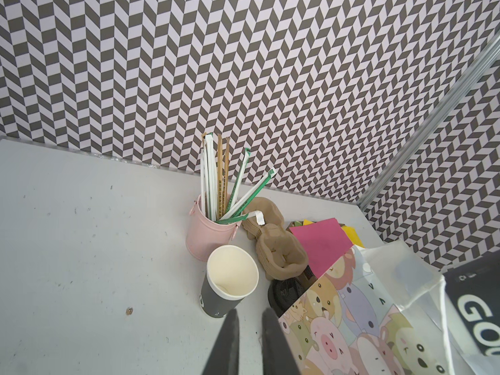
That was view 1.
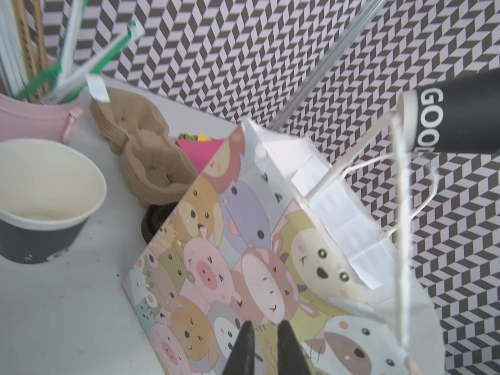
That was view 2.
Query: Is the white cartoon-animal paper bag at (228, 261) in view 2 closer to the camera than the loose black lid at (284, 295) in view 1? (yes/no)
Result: Yes
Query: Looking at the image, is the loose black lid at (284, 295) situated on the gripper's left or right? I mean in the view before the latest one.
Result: right
